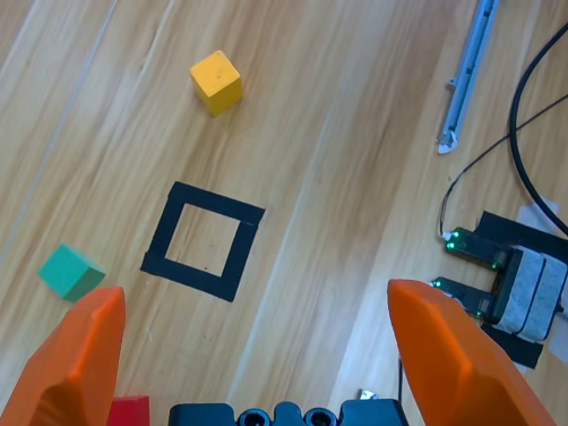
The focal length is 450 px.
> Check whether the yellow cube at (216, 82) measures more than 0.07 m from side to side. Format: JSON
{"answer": false}
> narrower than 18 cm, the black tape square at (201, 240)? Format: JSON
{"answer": true}
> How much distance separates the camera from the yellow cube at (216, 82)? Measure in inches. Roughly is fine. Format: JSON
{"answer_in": 18}
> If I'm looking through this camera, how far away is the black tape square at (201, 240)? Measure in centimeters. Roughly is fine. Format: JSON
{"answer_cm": 46}
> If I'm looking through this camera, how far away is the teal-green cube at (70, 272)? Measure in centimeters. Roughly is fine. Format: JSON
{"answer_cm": 43}
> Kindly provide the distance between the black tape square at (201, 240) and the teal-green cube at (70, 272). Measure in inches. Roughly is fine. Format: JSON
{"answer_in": 5}
